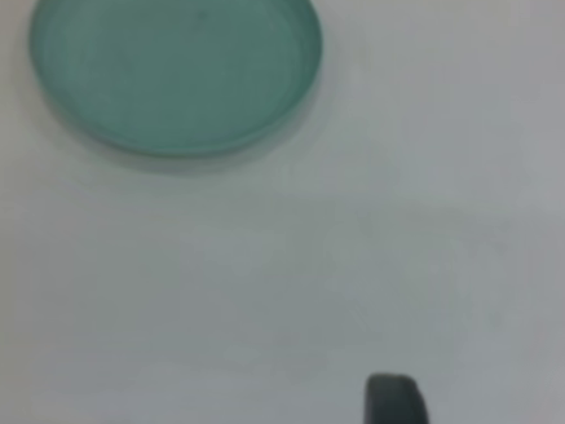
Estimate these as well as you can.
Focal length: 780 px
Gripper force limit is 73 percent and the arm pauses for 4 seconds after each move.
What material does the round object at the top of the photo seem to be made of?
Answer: It seems to be made of smooth plastic, though the blur makes it hard to be certain.
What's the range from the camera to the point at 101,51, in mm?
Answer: 553 mm.
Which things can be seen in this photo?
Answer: A round green plate or dish, a pale surface and a dark shape at the bottom edge that is probably a gripper finger.
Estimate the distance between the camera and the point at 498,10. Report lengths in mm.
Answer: 616 mm.
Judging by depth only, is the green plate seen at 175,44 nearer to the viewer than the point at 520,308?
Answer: No.
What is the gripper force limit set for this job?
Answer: The gripper force limit is 73 percent.
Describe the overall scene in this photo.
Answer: A round green dish or plate sits on a plain, pale surface, partly cut off by the top of the frame. A dark shape, probably a gripper finger, pokes in at the bottom edge. The rest of the surface is empty, and the picture is a little blurry.
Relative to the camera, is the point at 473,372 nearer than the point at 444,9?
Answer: Yes.
